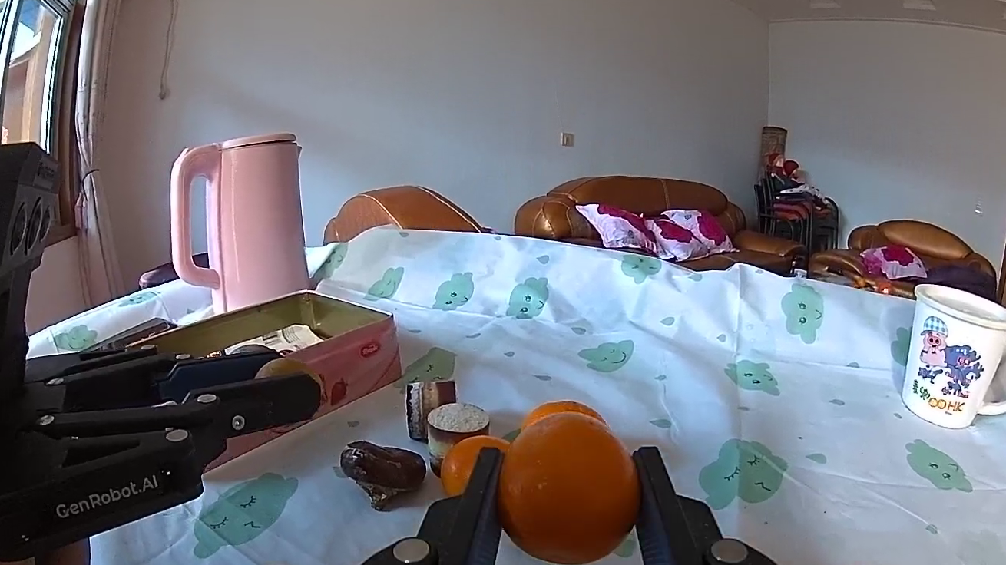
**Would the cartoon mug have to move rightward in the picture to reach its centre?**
no

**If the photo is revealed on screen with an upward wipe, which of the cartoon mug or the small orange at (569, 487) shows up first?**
the small orange

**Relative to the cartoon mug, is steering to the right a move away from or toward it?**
toward

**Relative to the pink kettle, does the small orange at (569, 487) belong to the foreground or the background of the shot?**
the foreground

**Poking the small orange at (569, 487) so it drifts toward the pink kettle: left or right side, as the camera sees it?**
right

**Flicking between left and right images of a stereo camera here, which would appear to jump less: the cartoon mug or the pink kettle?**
the pink kettle

